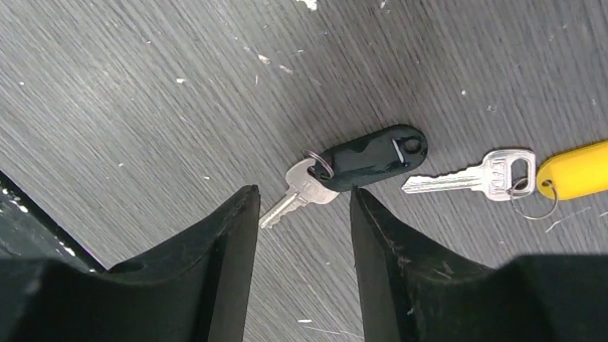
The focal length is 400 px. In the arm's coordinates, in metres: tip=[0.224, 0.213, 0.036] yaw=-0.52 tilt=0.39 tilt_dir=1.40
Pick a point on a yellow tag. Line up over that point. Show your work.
Yellow tag: pixel (588, 168)
Where the gripper would land: (311, 161)
Error right in the image ≈ 0.108 m
Error up in the image ≈ 0.007 m
Image right, in the arm's axes = (cos(yaw), sin(yaw)) = (cos(-0.52), sin(-0.52)) = (0.868, -0.497)
Image up, in the arm's axes = (-sin(yaw), cos(yaw)) = (0.497, 0.868)
Move = error right × image right + error up × image up = 0.108 × (0.868, -0.497) + 0.007 × (0.497, 0.868) = (0.097, -0.048) m
New position = tip + move = (0.224, 0.213) + (0.097, -0.048) = (0.321, 0.165) m
Distance to move = √(0.097² + (-0.048)²) = 0.108 m
Lined up already (within 0.02 m)? 0.108 ≥ 0.02, so no
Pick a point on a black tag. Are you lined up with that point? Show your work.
Black tag: pixel (377, 155)
Where the gripper would land: (311, 161)
Error right in the image ≈ 0.027 m
Error up in the image ≈ 0.006 m
Image right, in the arm's axes = (cos(yaw), sin(yaw)) = (cos(-0.52), sin(-0.52)) = (0.868, -0.497)
Image up, in the arm's axes = (-sin(yaw), cos(yaw)) = (0.497, 0.868)
Move = error right × image right + error up × image up = 0.027 × (0.868, -0.497) + 0.006 × (0.497, 0.868) = (0.026, -0.008) m
New position = tip + move = (0.224, 0.213) + (0.026, -0.008) = (0.250, 0.205) m
Distance to move = √(0.026² + (-0.008)²) = 0.027 m
Lined up (within 0.02 m)? 0.027 ≥ 0.02, so no
